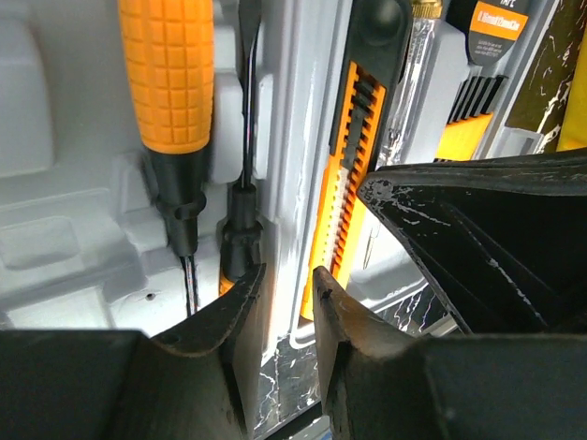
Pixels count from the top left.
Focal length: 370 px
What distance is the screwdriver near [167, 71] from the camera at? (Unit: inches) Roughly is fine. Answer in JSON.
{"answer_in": 4}

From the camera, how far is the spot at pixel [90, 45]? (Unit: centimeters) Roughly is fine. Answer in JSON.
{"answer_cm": 9}

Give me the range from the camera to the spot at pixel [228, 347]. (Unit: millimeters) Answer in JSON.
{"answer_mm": 71}

